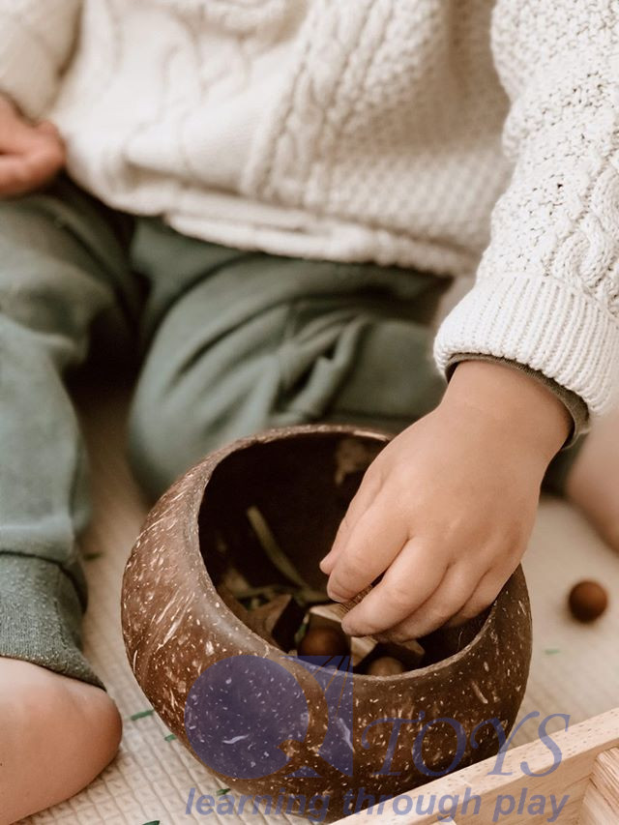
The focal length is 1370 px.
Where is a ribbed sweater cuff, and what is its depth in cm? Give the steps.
Pixel: (542, 378)
Endpoints: (458, 353), (588, 419)
Apparent span = sqrt((588 - 458)**2 + (419 - 353)**2) = 146 px
Real span ~ 5.0 cm
Depth = focal length * real span / apparent span = 1370 * 5.0 / 146 = 46.9 cm
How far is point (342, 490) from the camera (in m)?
0.525
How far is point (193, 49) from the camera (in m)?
0.612
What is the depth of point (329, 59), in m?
0.569
